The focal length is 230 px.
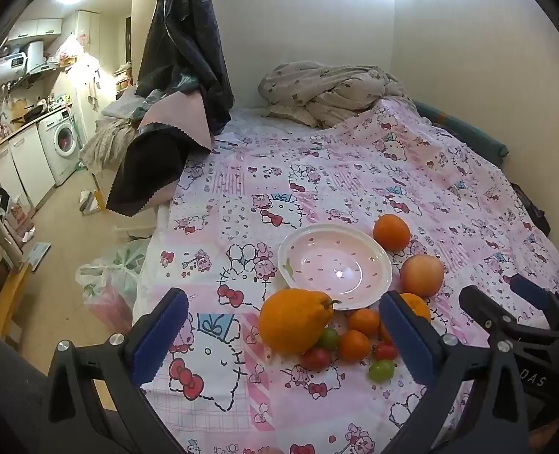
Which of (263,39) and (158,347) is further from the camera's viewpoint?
(263,39)

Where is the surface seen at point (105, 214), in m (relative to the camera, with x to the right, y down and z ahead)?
(-1.199, -0.082, 1.208)

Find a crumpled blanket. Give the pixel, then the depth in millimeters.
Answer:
(329, 91), 976 millimeters

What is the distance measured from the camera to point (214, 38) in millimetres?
679

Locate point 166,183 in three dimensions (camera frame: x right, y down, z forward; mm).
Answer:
(-284, -108, 507)

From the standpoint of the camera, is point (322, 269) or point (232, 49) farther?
point (232, 49)

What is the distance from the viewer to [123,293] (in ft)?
1.875

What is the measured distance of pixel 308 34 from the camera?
121.5 centimetres

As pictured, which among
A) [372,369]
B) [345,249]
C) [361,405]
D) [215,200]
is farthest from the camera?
[215,200]

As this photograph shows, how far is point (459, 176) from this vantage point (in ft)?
2.022

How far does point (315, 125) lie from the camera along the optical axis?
1.089 metres

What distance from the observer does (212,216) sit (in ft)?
1.536

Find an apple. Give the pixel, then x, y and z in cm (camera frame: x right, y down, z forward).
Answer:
[422, 275], at (23.0, 7.8, 30.3)

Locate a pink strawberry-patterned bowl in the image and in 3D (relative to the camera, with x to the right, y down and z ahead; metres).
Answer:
[334, 266], at (0.099, 0.071, 0.395)

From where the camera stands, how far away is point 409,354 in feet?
0.235

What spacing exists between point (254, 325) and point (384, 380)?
19.3 centimetres

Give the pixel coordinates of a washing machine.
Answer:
[64,142]

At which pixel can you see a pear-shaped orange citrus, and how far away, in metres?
(294, 321), 0.231 metres

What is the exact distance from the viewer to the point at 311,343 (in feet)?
0.772

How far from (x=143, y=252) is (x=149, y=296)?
0.449 m

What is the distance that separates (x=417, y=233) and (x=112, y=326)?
0.948 metres

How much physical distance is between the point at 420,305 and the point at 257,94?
1.669m
